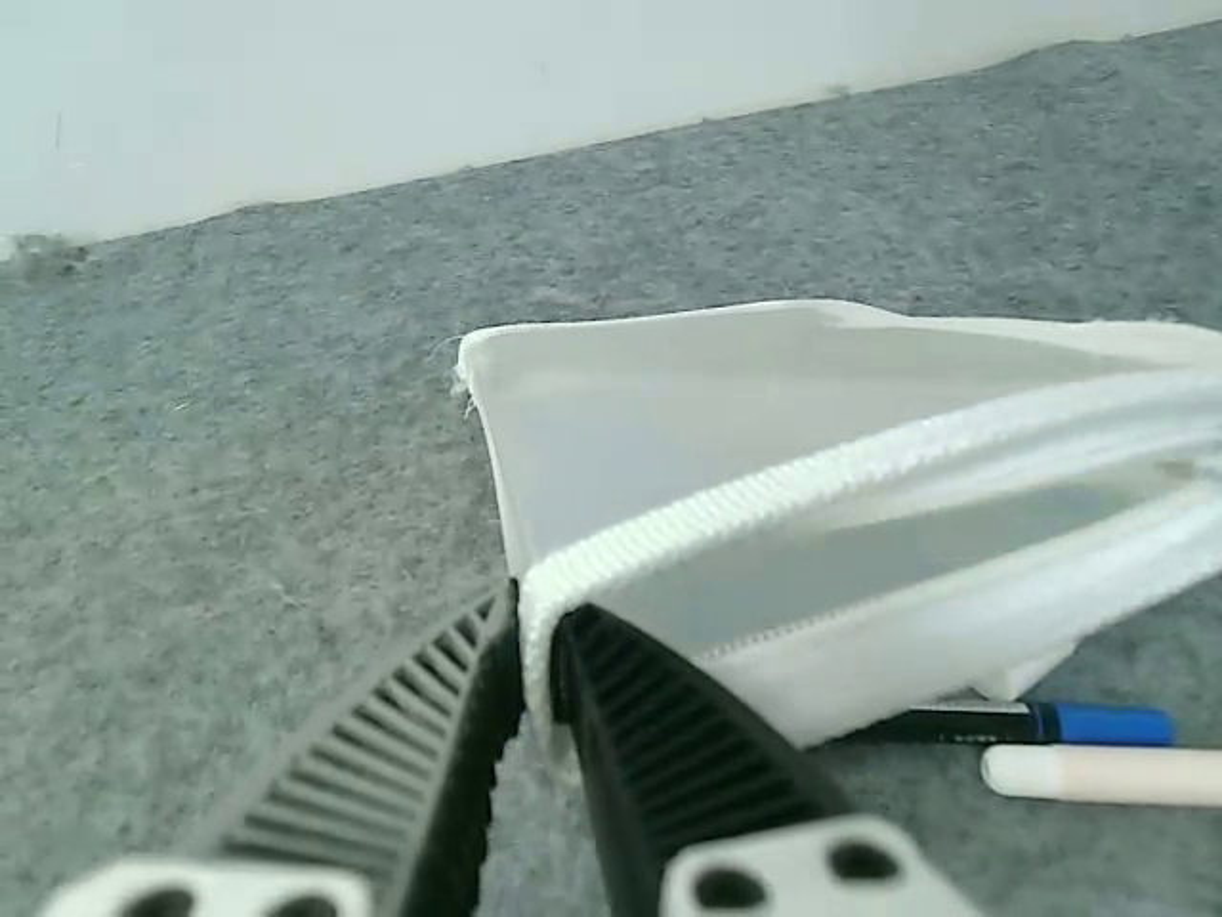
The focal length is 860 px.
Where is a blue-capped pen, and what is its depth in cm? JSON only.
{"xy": [1014, 723], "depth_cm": 18.8}
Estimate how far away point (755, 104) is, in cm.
40.7
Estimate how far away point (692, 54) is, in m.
0.397
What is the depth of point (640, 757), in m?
0.091
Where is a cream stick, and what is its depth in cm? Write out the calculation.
Location: (1098, 770)
Edges: (1100, 803), (1102, 748)
Size in the image = sqrt((1102 - 1100)^2 + (803 - 748)^2) = 55 px
Real size: about 1.1 cm
Depth = focal length * real size / size in the image = 860 * 1.1 / 55 = 17.2 cm
